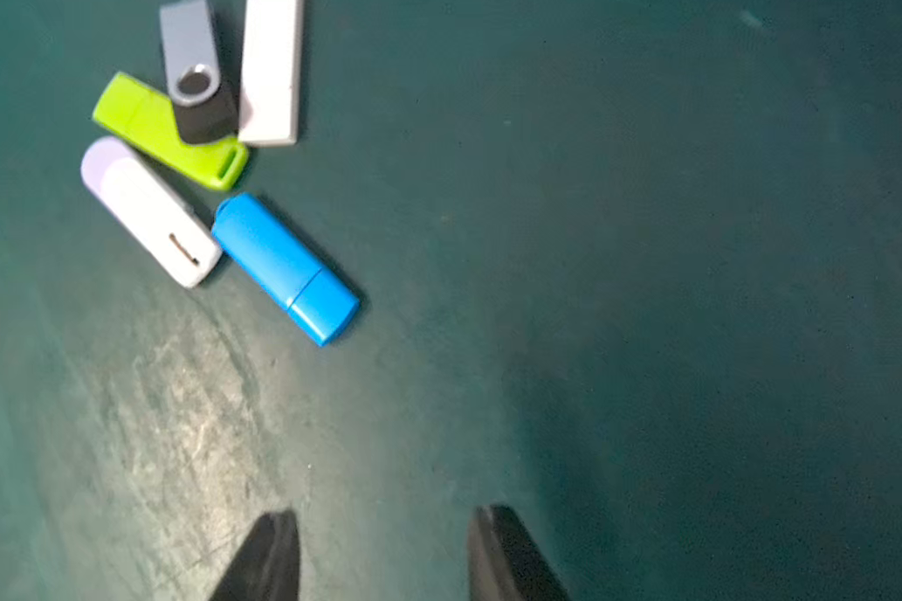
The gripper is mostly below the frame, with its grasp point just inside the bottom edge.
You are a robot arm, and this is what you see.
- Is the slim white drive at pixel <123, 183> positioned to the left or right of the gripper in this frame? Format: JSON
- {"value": "left"}
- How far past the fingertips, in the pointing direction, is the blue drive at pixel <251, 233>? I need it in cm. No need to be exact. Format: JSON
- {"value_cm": 10}
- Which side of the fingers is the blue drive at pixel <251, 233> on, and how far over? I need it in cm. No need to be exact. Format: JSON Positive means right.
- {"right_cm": -4}
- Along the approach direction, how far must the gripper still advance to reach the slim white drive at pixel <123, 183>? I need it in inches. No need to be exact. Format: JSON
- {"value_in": 4}
